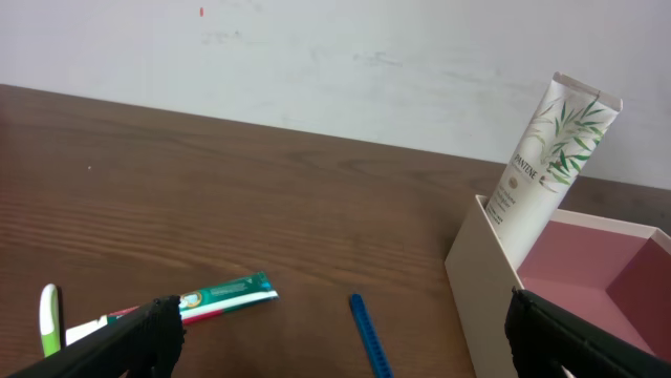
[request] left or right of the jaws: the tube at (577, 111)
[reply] right
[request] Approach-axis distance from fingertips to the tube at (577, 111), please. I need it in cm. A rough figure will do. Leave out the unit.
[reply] 16
